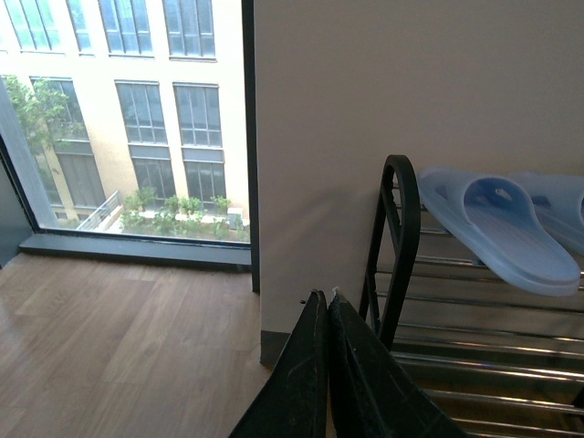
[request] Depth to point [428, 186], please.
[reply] 452 millimeters
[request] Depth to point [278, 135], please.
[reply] 521 millimeters
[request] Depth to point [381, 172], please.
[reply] 533 millimeters
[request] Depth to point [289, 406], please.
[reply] 60 millimeters
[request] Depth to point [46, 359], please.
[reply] 838 millimeters
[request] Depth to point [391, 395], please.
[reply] 62 millimeters
